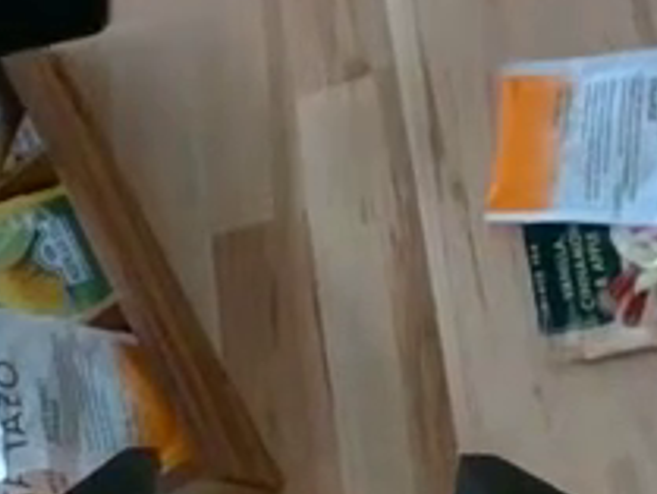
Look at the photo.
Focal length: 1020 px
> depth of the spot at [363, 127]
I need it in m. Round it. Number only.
0.41
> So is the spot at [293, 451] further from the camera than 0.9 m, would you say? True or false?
false
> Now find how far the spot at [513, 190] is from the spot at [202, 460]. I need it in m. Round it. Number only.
0.15
